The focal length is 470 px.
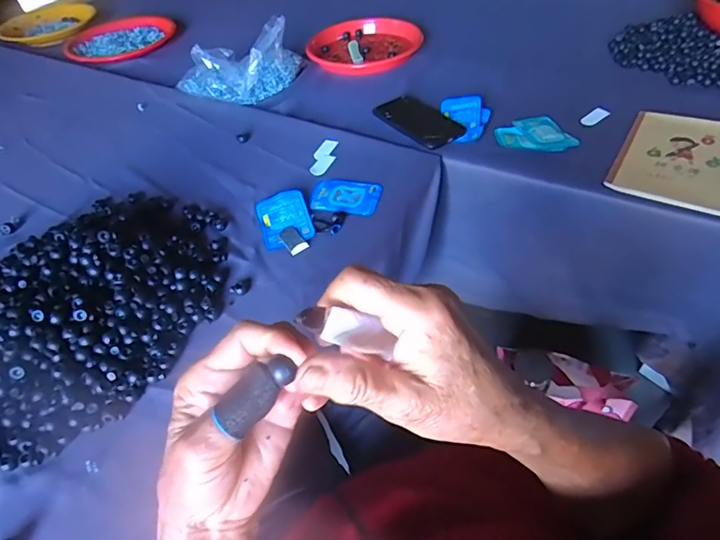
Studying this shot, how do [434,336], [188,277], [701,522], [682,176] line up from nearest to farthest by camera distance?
[434,336]
[701,522]
[188,277]
[682,176]

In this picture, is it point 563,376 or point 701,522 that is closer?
point 701,522

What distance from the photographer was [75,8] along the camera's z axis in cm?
129.2

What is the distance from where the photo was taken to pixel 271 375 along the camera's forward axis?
0.748 feet

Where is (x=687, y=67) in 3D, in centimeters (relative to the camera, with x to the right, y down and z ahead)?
(53.7, -33.2, 77.4)

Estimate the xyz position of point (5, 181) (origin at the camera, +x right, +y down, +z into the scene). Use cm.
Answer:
(-57.2, -14.3, 76.2)

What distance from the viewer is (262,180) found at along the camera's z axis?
69.3cm

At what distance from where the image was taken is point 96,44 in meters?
1.14

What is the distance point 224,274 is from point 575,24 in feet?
2.77

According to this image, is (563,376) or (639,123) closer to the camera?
(639,123)

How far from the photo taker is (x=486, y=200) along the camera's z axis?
2.356 feet

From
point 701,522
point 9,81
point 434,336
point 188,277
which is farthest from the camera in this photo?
point 9,81

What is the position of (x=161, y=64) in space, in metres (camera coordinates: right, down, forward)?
(-0.430, -0.444, 1.022)

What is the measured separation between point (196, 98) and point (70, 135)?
23.0 centimetres

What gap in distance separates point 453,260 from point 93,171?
24.09 inches

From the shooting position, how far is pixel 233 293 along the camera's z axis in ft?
1.78

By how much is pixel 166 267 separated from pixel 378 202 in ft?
0.92

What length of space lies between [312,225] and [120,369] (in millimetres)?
275

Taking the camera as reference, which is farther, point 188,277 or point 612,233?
point 612,233

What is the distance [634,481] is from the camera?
0.924ft

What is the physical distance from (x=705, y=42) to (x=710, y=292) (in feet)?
1.59

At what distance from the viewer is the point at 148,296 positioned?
52.0cm

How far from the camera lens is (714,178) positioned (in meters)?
0.60
